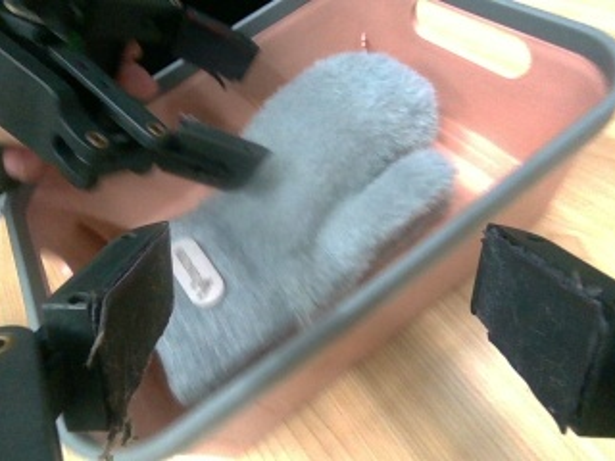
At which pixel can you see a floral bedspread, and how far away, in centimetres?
floral bedspread not visible
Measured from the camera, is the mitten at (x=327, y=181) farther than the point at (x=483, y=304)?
yes
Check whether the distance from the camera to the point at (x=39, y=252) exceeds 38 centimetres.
no
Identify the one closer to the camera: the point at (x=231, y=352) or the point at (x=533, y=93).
the point at (x=231, y=352)
